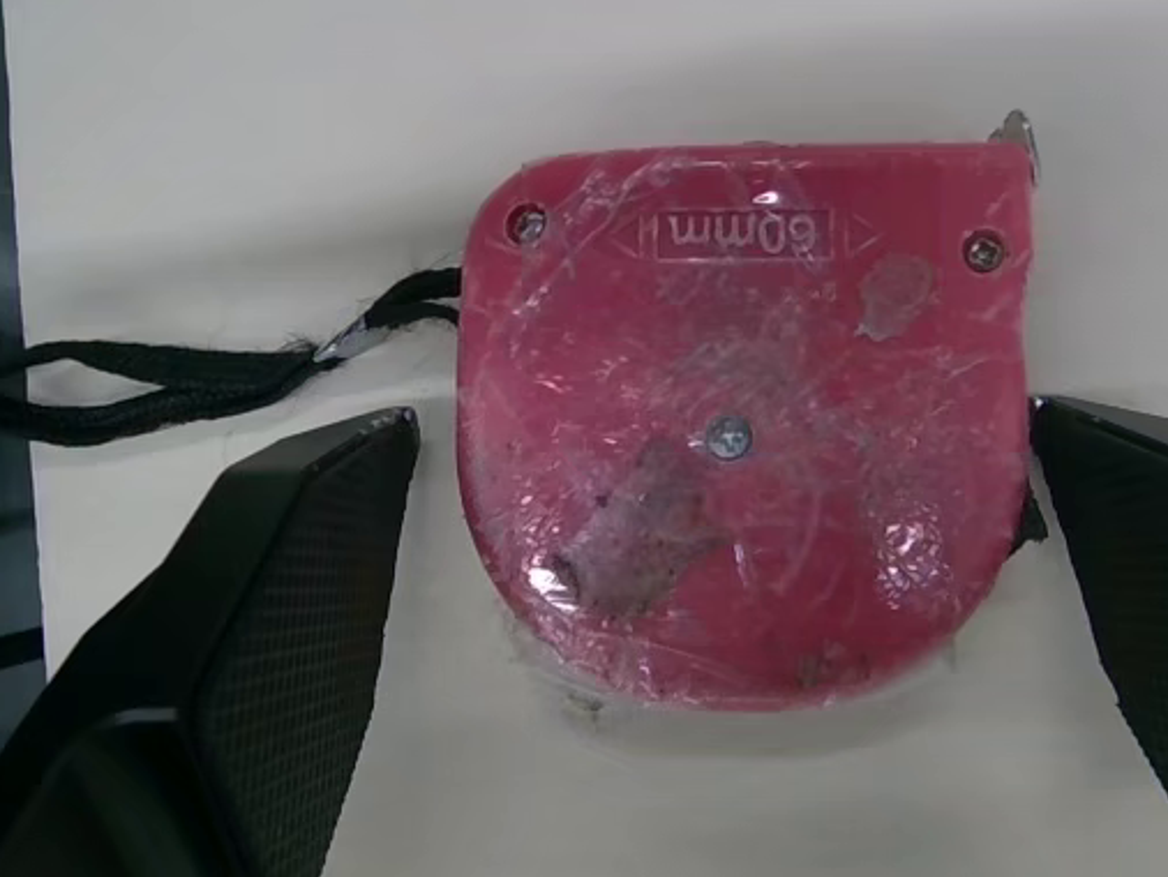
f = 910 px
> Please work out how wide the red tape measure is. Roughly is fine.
0.06 m
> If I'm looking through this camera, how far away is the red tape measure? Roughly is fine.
0.09 m
